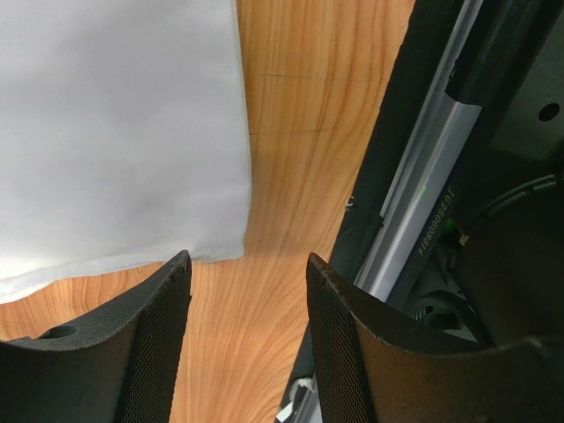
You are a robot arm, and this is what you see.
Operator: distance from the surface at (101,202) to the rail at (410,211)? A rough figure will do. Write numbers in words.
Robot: Twelve centimetres.
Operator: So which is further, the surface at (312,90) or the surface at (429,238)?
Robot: The surface at (429,238).
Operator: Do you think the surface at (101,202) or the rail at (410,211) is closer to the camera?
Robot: The surface at (101,202).
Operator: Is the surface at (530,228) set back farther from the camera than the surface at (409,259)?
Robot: No.
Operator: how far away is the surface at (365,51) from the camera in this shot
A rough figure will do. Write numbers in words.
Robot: Twelve centimetres.
